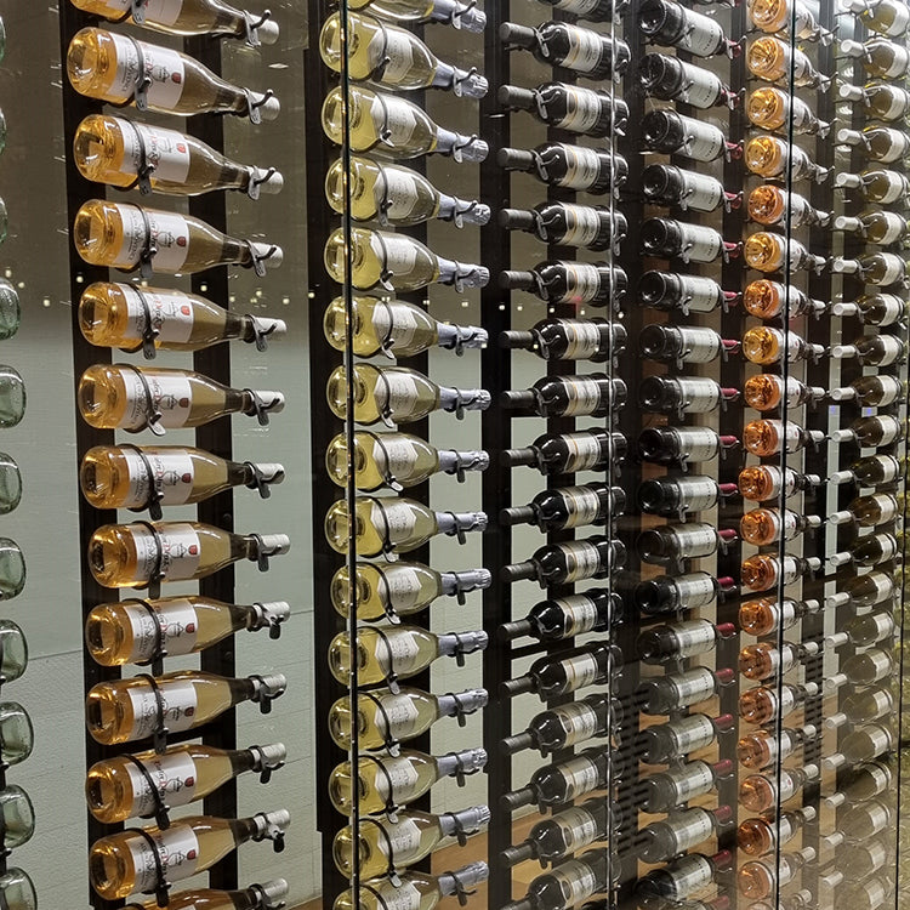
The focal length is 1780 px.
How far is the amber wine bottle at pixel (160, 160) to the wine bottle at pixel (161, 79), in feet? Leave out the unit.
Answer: 0.3
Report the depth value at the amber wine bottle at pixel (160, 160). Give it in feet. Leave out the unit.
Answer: 6.8
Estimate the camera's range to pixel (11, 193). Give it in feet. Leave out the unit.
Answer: 6.5
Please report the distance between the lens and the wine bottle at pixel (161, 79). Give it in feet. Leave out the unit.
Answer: 6.7
